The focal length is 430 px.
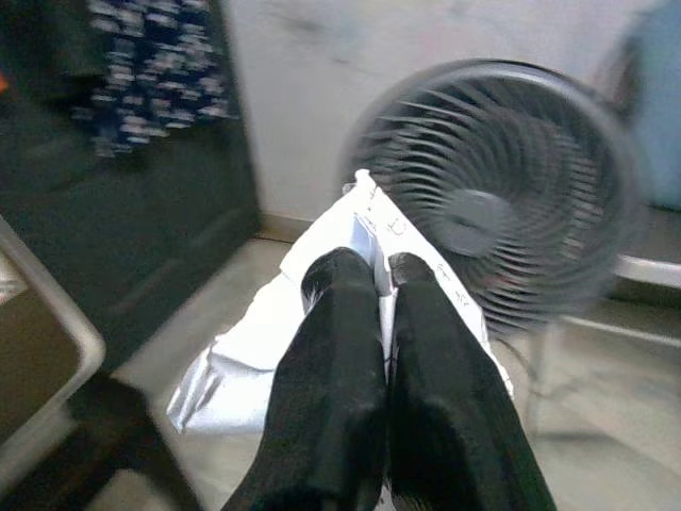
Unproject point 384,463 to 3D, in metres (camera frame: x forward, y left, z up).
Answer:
(0.065, -0.007, -0.032)

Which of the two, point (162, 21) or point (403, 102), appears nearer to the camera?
point (403, 102)

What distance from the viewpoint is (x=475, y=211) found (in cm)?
36.1

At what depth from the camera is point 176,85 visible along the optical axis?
103.2 cm

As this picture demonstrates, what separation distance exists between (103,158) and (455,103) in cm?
87.4

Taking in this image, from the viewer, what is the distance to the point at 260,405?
0.095 meters

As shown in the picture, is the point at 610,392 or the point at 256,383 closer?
the point at 256,383

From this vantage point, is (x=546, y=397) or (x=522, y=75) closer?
(x=522, y=75)

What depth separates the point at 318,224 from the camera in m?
0.111

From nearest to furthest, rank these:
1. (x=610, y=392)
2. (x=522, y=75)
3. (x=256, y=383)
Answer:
(x=256, y=383), (x=522, y=75), (x=610, y=392)

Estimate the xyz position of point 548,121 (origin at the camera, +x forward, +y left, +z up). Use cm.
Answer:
(32.6, -15.7, 9.7)

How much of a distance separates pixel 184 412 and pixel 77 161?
1.002 m

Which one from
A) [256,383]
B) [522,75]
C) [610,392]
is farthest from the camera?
[610,392]

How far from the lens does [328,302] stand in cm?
7.1

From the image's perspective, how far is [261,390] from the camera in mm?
96

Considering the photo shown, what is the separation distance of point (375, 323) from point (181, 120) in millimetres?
1130

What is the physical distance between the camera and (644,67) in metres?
0.833

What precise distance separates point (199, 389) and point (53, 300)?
1.408 ft

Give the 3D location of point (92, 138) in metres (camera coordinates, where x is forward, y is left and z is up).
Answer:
(0.893, 0.512, 0.230)

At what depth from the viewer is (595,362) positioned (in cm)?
98.0

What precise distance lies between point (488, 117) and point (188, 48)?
35.45 inches

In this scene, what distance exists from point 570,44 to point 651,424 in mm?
801

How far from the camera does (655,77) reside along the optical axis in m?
0.824
